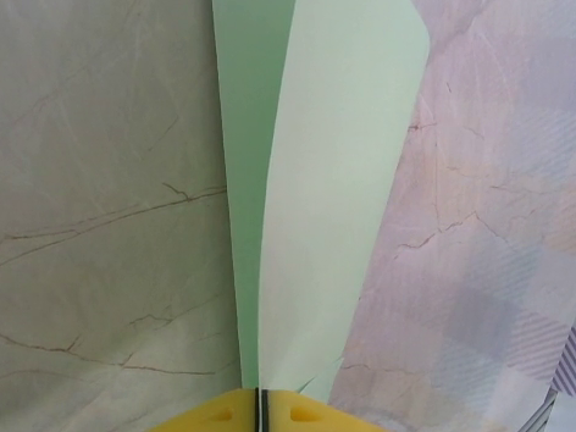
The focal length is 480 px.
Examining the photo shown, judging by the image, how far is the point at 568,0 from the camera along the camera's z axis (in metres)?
0.244

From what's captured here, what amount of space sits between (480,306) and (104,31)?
0.856ft

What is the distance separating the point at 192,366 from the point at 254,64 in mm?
75

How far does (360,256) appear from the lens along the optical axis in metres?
0.167

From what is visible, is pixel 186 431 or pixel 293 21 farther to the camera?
pixel 293 21

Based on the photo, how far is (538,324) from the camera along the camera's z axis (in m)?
0.420

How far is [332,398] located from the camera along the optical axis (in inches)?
7.11

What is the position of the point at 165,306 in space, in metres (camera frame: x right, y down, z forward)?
(-0.028, 0.021, 0.108)

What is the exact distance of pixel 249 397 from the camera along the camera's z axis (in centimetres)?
8.4

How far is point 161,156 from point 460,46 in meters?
0.128

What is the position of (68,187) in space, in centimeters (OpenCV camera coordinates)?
(-3.9, -0.5, 8.4)

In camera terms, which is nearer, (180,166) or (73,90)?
(73,90)

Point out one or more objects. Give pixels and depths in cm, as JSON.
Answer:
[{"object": "counter", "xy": [34, 186], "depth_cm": 7.9}]

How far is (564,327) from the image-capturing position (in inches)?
20.89

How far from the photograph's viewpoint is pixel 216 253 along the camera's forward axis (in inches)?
4.55

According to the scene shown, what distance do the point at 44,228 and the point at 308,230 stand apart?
0.242 ft

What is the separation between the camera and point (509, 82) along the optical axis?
220 millimetres

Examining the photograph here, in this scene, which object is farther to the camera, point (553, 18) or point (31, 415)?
point (553, 18)
